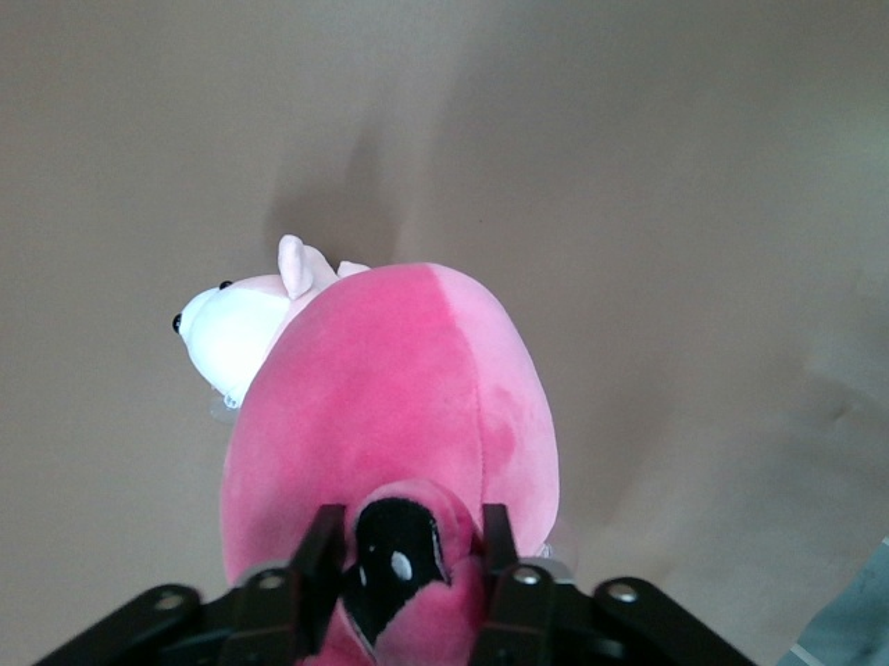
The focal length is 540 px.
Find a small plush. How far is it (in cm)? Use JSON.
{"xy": [393, 405], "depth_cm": 17.4}
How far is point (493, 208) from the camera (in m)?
0.509
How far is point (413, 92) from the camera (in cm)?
47.0
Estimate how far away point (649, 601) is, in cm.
10.4
